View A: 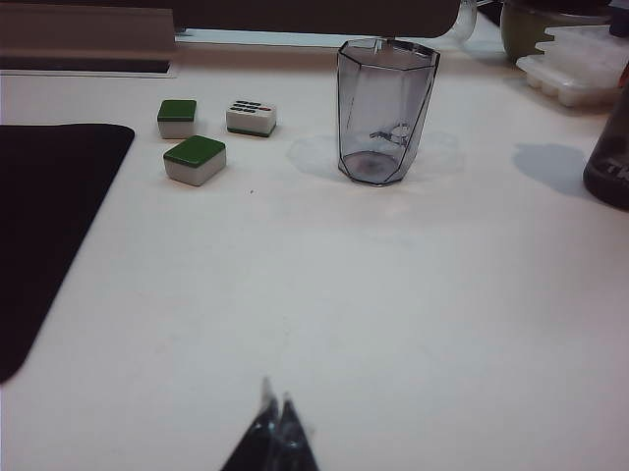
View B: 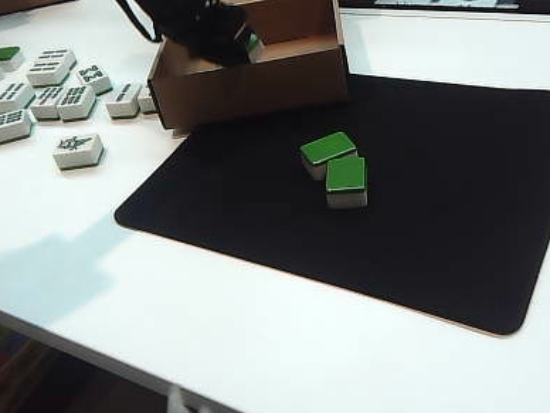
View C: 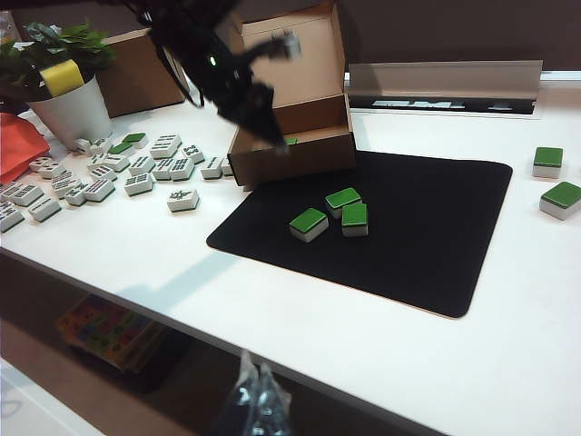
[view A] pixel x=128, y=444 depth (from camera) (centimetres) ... 19.9
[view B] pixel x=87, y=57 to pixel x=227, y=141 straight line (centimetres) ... 33.9
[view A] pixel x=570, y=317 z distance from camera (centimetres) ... 27.8
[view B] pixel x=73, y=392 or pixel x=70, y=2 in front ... pixel x=70, y=2
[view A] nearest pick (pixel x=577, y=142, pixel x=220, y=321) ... pixel x=220, y=321
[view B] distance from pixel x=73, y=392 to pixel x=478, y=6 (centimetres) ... 115.1
